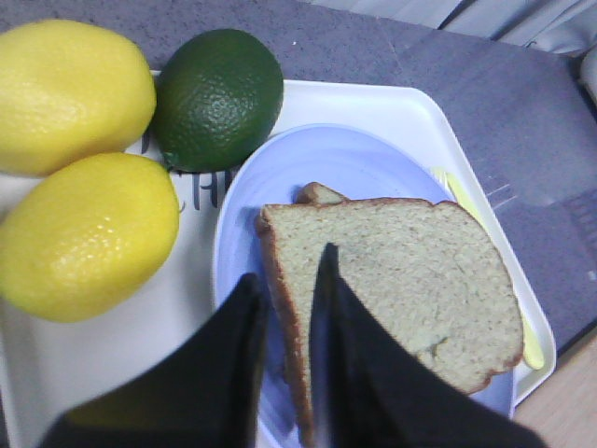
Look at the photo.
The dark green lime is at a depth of 22.6cm.
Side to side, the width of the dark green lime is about 6.7cm.
